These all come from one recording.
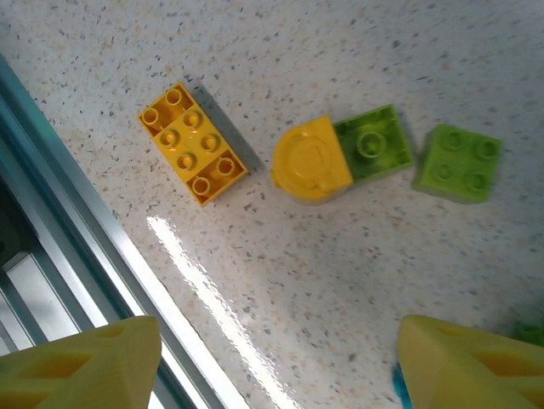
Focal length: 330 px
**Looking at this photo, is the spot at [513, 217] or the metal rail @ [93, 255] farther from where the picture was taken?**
metal rail @ [93, 255]

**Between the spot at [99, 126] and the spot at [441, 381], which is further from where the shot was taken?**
spot at [99, 126]

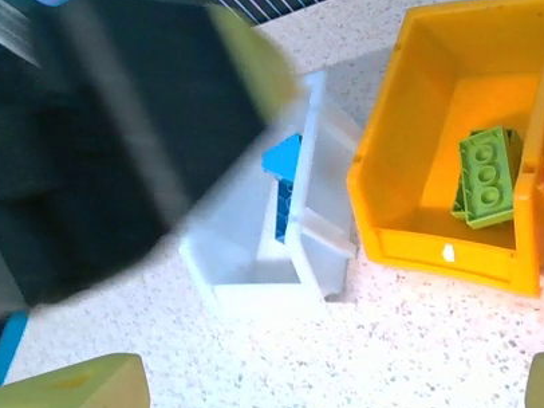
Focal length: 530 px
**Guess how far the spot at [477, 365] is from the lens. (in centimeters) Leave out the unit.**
31.6

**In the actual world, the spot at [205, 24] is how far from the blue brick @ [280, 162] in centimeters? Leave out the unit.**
28.9

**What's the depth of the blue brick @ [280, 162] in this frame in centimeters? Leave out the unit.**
42.2

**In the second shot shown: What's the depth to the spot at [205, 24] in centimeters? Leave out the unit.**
13.4

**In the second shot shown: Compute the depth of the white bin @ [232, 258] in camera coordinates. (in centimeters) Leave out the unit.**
45.7

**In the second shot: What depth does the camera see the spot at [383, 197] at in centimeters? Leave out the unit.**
35.6

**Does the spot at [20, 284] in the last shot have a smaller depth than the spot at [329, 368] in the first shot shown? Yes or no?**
yes

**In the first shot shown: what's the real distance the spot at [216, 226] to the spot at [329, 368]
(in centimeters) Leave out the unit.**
10.0

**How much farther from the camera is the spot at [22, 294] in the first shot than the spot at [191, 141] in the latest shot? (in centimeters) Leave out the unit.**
7.8

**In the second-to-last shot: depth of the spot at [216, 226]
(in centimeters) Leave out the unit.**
19.3

